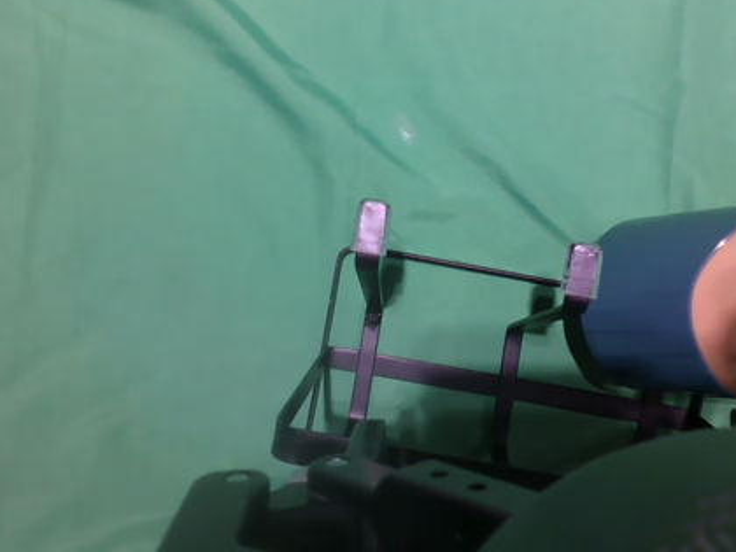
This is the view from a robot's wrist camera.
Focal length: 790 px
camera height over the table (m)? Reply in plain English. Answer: The lens's height over the table is 0.428 m.
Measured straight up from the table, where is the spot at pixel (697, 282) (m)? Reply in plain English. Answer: Relative to the table, the height of the spot at pixel (697, 282) is 0.116 m.
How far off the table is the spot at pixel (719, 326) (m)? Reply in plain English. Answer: Relative to the table, the height of the spot at pixel (719, 326) is 0.122 m.
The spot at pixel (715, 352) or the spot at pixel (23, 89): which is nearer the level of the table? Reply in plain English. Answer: Of the spot at pixel (715, 352) and the spot at pixel (23, 89), the spot at pixel (23, 89) is lower.
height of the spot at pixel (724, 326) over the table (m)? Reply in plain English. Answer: Measured up from the table, the spot at pixel (724, 326) is at 0.123 m.
